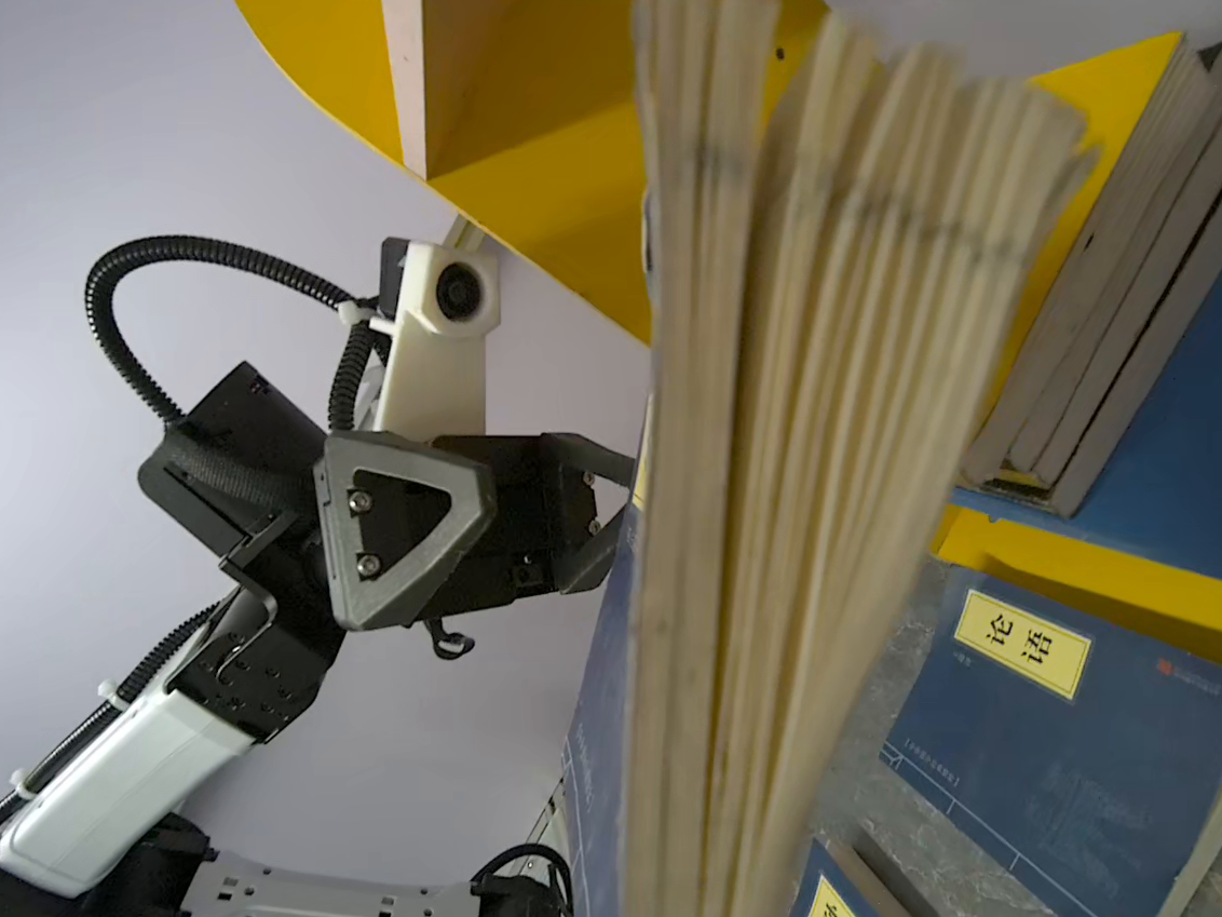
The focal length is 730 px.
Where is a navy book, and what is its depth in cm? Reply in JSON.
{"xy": [1082, 743], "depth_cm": 35.8}
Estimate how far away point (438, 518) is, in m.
0.239
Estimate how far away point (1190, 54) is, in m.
0.226
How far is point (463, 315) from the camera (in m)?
0.280
